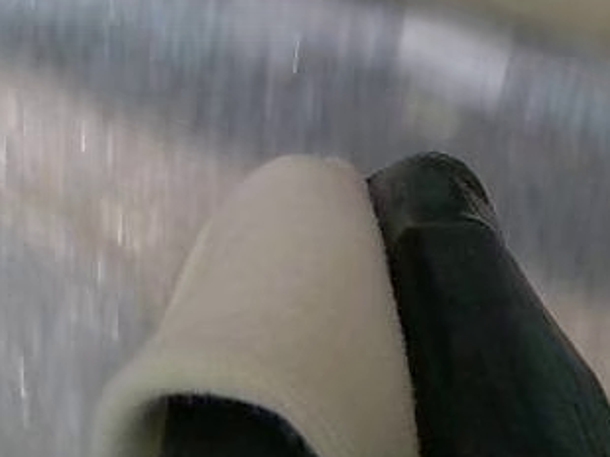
viewer distance to the cream cloth at (274, 310) (mm): 62
point (132, 71) depth from viewpoint (mm): 275
Euclidean point (284, 306)–point (152, 274) (mm): 202
point (609, 109) depth from viewpoint (mm): 261
real distance the cream cloth at (274, 310) to point (132, 71) (mm): 230
distance from point (117, 188) to point (481, 316) (mm): 213
point (140, 264) observed depth (mm): 260
